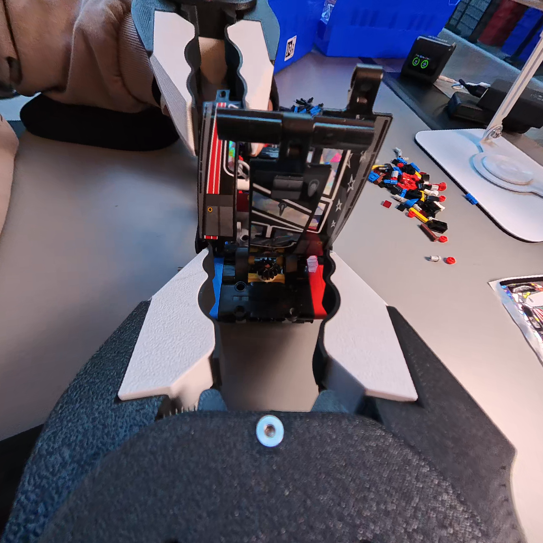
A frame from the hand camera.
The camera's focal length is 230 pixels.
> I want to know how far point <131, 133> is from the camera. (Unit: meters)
~0.269 m
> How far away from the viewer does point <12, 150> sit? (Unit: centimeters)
~24.3 cm
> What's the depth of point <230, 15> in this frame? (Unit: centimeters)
~15.7 cm
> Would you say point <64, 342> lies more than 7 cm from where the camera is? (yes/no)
yes
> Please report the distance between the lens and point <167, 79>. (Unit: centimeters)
~13.3 cm
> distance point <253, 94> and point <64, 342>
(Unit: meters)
~0.208 m
